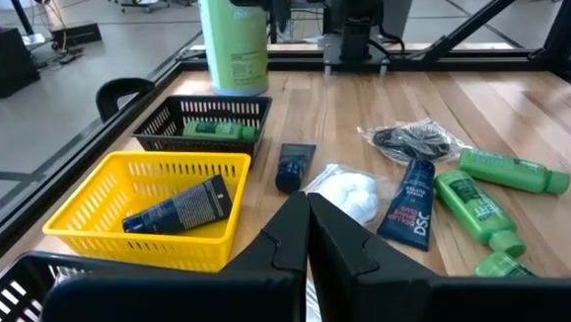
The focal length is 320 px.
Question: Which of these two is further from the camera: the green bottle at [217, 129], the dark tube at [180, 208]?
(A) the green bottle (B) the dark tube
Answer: A

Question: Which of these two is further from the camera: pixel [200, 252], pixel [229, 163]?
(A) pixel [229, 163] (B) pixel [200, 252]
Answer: A

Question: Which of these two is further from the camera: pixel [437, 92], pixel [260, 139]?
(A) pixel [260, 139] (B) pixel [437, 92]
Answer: B

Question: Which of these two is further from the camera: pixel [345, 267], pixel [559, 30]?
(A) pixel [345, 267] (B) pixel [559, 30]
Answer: B

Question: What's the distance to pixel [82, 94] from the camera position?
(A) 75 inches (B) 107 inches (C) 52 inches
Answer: B

